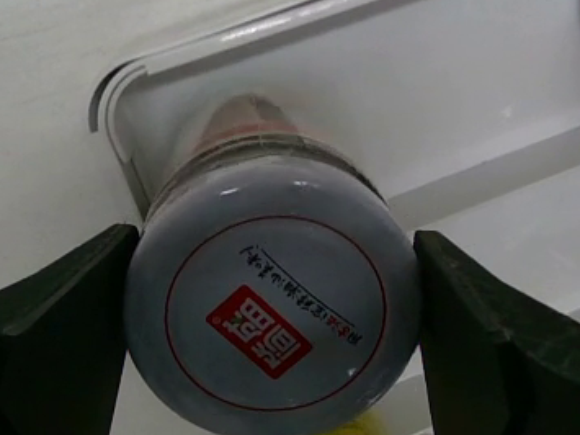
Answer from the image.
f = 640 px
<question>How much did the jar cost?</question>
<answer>Can't tell from the photo</answer>
<question>What is the distance between the camera and the point at (x=541, y=18)? Round it.</question>
<answer>23 cm</answer>
<question>Give the depth of the point at (x=489, y=426) relative to the camera. Round it.</question>
<answer>9 cm</answer>
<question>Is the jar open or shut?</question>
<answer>The jar is shut, with its lid on.</answer>
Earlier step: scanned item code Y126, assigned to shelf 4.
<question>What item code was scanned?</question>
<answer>The scanned item code was Y126.</answer>
<question>Which is nearer in depth, the brown jar @ (x=273, y=337) or the tray @ (x=490, y=84)?</question>
<answer>The brown jar</answer>
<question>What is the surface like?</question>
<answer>Pale, with a raised white rim</answer>
